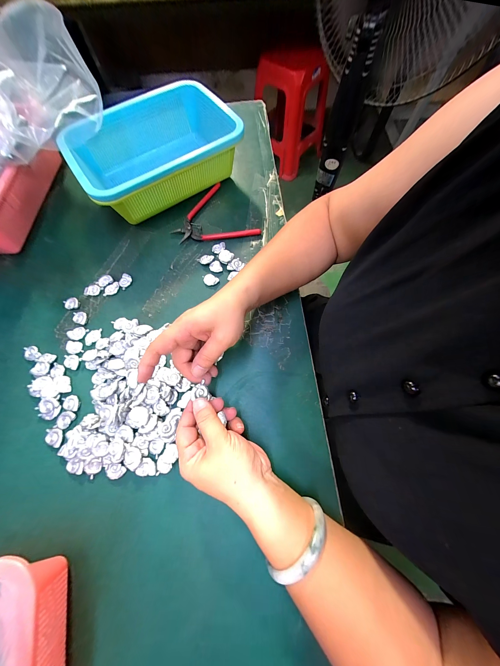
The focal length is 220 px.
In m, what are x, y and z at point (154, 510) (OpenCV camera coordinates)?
(-0.108, 0.200, 0.249)

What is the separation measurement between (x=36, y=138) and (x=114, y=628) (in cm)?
56.7

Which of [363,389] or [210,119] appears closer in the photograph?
[363,389]

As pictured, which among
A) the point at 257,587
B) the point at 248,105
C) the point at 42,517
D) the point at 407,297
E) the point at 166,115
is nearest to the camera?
the point at 407,297

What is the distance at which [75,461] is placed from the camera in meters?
0.264

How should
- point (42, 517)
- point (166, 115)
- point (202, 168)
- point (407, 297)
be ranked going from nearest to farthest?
1. point (407, 297)
2. point (42, 517)
3. point (202, 168)
4. point (166, 115)

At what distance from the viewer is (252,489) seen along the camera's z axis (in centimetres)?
19.2

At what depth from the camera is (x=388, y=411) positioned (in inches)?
6.46

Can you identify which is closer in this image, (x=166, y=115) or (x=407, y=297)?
(x=407, y=297)

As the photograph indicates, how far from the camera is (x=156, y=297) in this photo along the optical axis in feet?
1.130

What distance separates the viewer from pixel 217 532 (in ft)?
0.786

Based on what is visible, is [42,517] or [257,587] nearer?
[257,587]

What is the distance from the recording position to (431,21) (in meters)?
0.403

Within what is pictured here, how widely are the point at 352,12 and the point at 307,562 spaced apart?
751 mm

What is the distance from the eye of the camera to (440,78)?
42.8 cm

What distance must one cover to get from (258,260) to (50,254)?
0.368 m

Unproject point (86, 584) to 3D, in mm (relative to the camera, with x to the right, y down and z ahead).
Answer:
(-172, 264, 232)

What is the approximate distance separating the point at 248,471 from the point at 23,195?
0.532 meters

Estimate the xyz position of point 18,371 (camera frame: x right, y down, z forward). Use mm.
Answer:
(-326, 54, 311)

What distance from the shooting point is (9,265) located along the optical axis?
1.227 feet

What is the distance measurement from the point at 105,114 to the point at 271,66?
1.000m

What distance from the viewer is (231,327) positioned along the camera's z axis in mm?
236

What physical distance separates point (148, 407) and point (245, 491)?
0.523 ft
